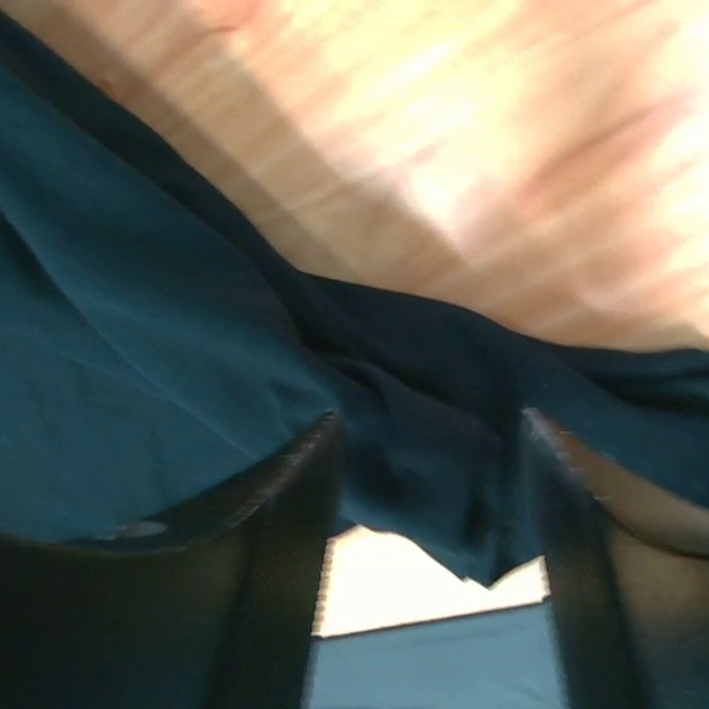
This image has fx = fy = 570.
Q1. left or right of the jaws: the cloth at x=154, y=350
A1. Pretty sure it's left.

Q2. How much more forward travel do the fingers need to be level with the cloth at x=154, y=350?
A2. 0.037 m or so.

